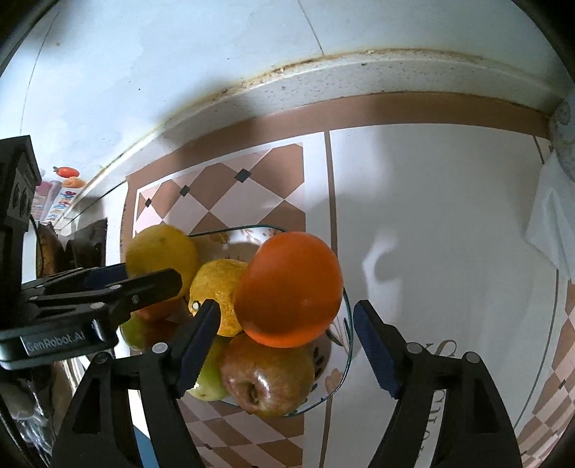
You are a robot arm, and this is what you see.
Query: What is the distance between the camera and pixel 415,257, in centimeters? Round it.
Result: 14 centimeters.
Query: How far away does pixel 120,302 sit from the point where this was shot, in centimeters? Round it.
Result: 9 centimeters.
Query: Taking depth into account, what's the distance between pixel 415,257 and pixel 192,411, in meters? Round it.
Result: 0.32 meters.
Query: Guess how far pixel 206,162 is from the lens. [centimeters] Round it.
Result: 22 centimeters.
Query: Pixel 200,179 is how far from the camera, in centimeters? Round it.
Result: 23 centimeters.
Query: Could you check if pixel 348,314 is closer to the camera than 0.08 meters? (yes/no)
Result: No.
